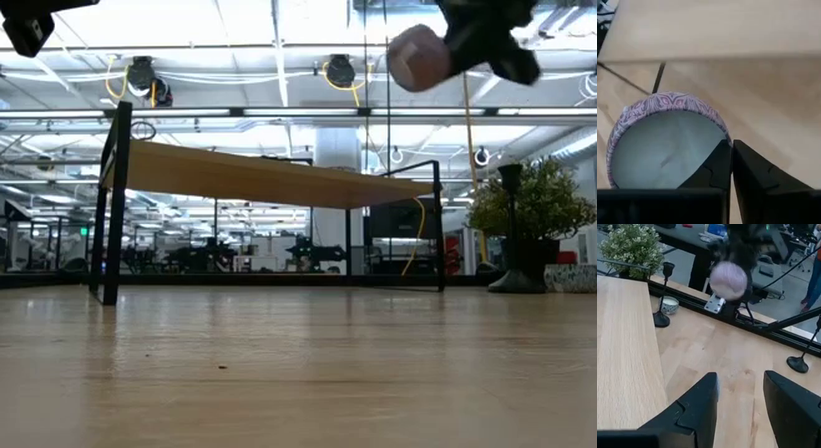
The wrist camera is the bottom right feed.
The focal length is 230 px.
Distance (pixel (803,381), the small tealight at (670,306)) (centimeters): 43.9
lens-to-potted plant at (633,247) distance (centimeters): 61.8
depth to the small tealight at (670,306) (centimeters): 69.5
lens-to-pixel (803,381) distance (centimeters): 62.0
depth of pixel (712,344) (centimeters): 64.4
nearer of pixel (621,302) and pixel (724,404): pixel (621,302)
